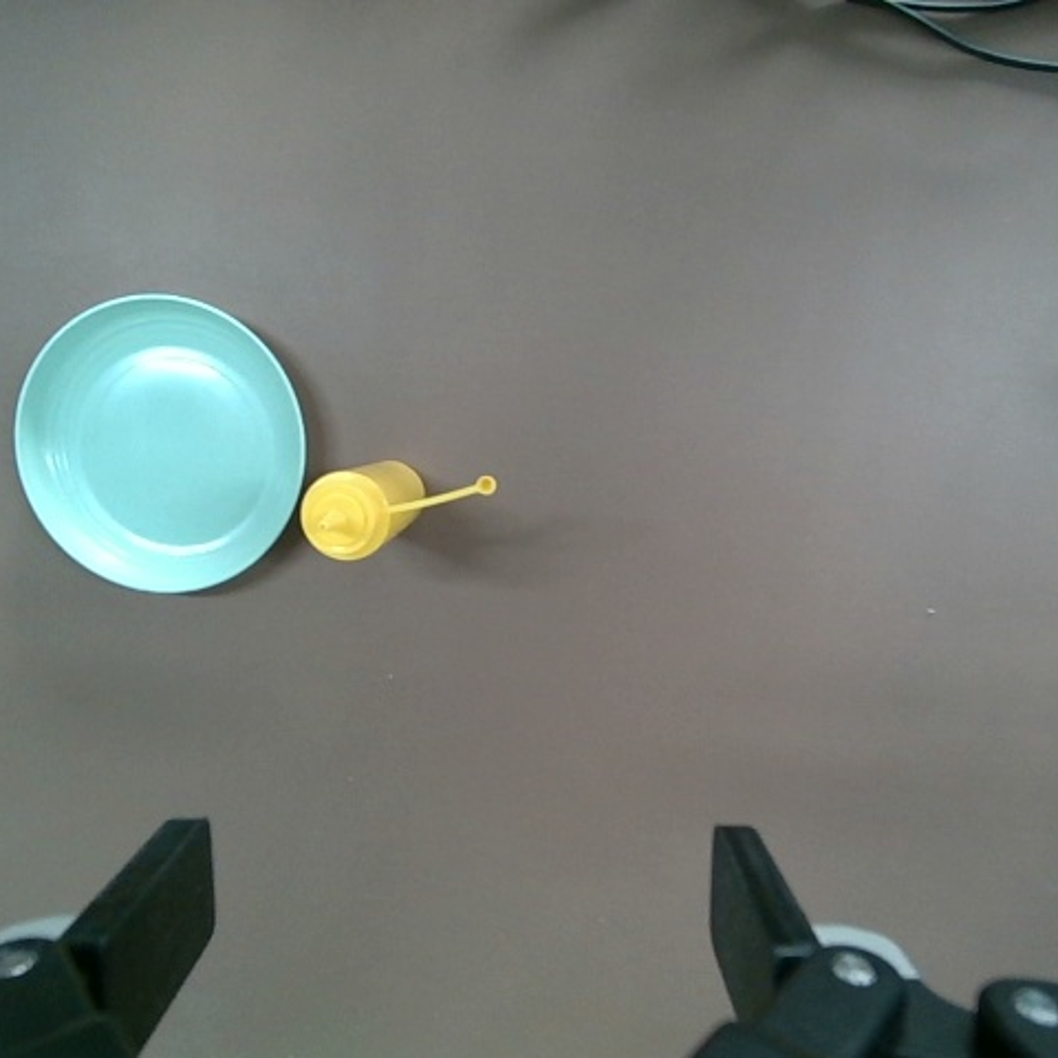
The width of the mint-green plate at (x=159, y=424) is 20 cm.
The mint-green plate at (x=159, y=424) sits 59 cm from the camera.
